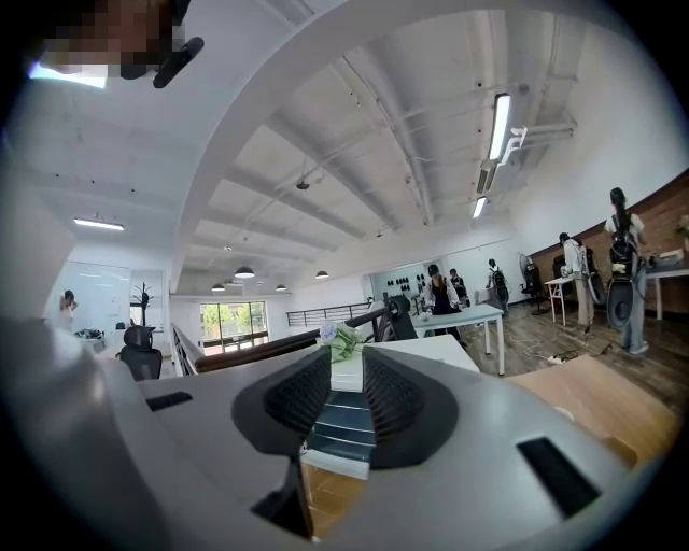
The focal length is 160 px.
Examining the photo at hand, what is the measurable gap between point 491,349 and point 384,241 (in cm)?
500.6

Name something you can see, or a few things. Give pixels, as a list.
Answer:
- oven (343, 413)

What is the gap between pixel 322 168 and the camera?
2.700 m

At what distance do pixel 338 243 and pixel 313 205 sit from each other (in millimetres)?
3084

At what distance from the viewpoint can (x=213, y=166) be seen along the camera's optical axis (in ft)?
2.708

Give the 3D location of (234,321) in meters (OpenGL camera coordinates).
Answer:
(-5.349, -2.455, -6.478)

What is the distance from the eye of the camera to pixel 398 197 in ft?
13.729

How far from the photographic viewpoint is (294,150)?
234.1 cm

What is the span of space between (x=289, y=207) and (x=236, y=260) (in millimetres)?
4099

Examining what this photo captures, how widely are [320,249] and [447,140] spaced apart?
18.407ft

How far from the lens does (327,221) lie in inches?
194.48

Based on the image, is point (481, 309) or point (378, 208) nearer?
point (481, 309)

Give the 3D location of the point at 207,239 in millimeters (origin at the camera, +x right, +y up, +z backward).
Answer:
(-4544, 952, -4203)

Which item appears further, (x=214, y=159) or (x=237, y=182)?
(x=237, y=182)

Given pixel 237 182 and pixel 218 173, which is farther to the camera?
pixel 237 182

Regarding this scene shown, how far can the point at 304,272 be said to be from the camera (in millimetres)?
7773

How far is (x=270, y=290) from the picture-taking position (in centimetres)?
740.3

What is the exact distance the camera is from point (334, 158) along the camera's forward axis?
8.729ft
